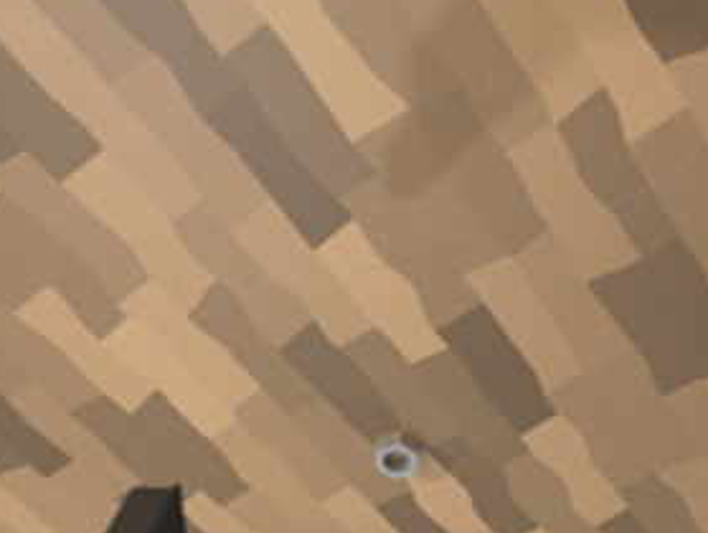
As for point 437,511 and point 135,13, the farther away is point 437,511.
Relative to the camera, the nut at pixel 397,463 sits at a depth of 24 centimeters.
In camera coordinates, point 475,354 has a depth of 23 centimeters.
